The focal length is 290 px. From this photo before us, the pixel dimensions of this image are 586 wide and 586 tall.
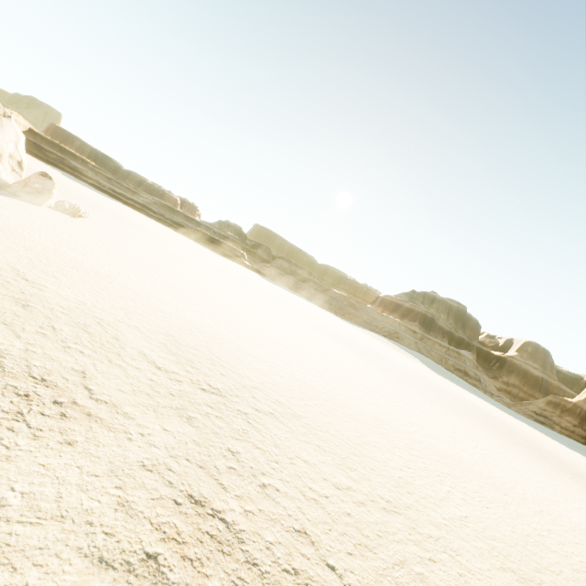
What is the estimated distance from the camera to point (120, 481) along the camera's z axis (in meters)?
2.93

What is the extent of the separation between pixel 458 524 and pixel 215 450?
4.92m

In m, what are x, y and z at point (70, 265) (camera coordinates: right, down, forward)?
(-6.59, -0.80, 8.70)

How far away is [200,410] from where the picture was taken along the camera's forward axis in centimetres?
484

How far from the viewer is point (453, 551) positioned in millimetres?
4605

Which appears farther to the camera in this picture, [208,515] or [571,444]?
[571,444]

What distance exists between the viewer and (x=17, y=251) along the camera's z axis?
765 cm

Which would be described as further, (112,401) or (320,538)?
(112,401)

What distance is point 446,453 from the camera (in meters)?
9.55

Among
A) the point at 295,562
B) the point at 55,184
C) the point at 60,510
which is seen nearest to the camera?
the point at 60,510

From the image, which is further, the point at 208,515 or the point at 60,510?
the point at 208,515

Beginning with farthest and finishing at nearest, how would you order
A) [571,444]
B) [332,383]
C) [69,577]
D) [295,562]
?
[571,444]
[332,383]
[295,562]
[69,577]

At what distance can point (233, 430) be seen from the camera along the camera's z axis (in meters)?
4.75

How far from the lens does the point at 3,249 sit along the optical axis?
7.26 meters

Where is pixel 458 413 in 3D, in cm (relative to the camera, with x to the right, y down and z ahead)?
(1149, 837, 2038)

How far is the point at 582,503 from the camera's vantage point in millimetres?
12742

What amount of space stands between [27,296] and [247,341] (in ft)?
20.4

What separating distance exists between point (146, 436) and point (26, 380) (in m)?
1.60

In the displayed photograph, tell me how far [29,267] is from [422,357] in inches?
3138

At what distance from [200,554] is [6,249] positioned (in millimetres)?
8667

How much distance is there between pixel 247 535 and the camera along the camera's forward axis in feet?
10.1

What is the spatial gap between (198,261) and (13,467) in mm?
32277

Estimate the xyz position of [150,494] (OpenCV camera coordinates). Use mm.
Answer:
(-1434, 2034, 2951)
